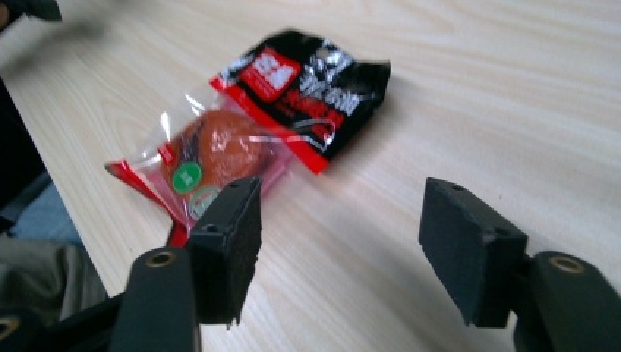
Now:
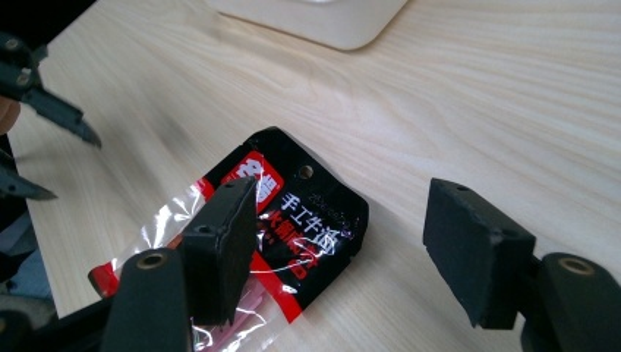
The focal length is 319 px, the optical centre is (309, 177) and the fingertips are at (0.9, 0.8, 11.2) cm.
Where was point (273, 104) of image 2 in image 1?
[281, 14]
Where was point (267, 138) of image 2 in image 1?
[280, 39]
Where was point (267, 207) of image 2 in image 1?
[286, 91]
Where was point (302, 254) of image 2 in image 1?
[324, 119]
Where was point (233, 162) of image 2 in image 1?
[246, 63]
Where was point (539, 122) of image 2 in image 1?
out of view
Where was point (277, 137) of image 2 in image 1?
[291, 36]
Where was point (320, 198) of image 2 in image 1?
[337, 73]
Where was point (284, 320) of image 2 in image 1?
[309, 173]
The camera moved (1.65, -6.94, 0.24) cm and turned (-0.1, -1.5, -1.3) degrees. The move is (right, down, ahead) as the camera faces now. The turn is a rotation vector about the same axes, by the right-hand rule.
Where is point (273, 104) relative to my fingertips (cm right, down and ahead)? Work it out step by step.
Match in image 1: (281, 14)
Lens distortion: small
With the camera's turn undone = (281, 14) rotated by (0.1, 1.5, 1.3) degrees = (293, 13)
Disparity in y = 13 - 104 = -91 px
Pixels from centre = 13 - 177 = -164 px
Depth = (focal length * move down - pixels from centre * move ahead) / disparity = (319 * (-6.94) - (-164) * 0.24) / (-91) = (-2213.86 - (-39.36)) / (-91) = -2174.5 / (-91) = 23.9 cm
Right of the camera = (x - centre x) * depth / focal length = (273 - 309) * 23.9 / 319 = -2.7 cm
Down from the camera = (y - centre y) * depth / focal length = (104 - 177) * 23.9 / 319 = -5.5 cm
From the fingertips = (right, down, depth) - fingertips = (-2.7, -5.5, 23.9) - (0.9, 0.8, 11.2) = (-3.6, -6.3, 12.7) cm
If I closed now, would that point be between the fingertips? no
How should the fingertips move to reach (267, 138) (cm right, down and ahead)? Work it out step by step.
Match in image 1: (280, 39)
Lens distortion: small
With the camera's turn undone = (280, 39) rotated by (0.1, 1.5, 1.3) degrees = (292, 38)
Disparity in y = 38 - 138 = -100 px
Pixels from centre = 38 - 177 = -139 px
Depth = (focal length * move down - pixels from centre * move ahead) / disparity = (319 * (-6.94) - (-139) * 0.24) / (-100) = (-2213.86 - (-33.36)) / (-100) = -2180.5 / (-100) = 21.8 cm
Right of the camera = (x - centre x) * depth / focal length = (267 - 309) * 21.8 / 319 = -2.9 cm
Down from the camera = (y - centre y) * depth / focal length = (138 - 177) * 21.8 / 319 = -2.7 cm
From the fingertips = (right, down, depth) - fingertips = (-2.9, -2.7, 21.8) - (0.9, 0.8, 11.2) = (-3.8, -3.5, 10.6) cm
If I closed now, would that point be between the fingertips? no
